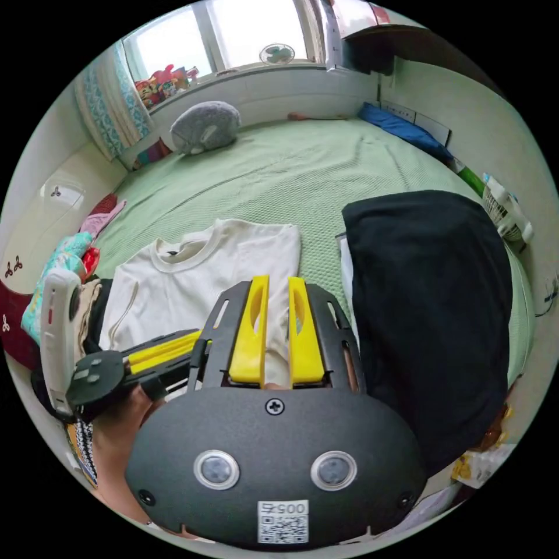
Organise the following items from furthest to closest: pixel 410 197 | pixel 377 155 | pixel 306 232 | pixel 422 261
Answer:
pixel 377 155
pixel 306 232
pixel 410 197
pixel 422 261

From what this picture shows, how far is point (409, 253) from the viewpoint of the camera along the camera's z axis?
5.82 inches

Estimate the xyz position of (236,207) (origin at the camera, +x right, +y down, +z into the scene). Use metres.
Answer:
(-0.115, -0.196, 0.385)

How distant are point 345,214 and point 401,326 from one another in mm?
165

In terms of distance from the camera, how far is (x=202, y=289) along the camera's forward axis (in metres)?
0.298

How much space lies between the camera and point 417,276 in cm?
13.5

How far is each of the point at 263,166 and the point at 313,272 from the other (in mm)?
485

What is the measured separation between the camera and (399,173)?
388 millimetres

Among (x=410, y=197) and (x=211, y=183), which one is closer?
(x=410, y=197)

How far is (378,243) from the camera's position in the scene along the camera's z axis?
0.170 metres

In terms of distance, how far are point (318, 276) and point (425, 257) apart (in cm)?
16.3

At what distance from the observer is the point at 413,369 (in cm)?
10.5

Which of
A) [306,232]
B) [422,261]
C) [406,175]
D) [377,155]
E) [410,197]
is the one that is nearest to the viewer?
[422,261]

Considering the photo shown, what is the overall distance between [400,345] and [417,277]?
7.2 cm

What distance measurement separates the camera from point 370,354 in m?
0.155

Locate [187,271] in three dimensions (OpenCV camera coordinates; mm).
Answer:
(-207, -26, 323)

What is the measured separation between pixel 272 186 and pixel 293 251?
23.6 cm

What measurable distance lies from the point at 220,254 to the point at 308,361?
31.1 cm

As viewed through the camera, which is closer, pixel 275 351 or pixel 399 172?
pixel 275 351

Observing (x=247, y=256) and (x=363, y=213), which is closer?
(x=363, y=213)

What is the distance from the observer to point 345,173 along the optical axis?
0.394m

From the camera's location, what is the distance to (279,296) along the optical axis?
0.265 metres

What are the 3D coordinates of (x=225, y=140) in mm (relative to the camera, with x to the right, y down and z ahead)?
(-335, -856, 723)
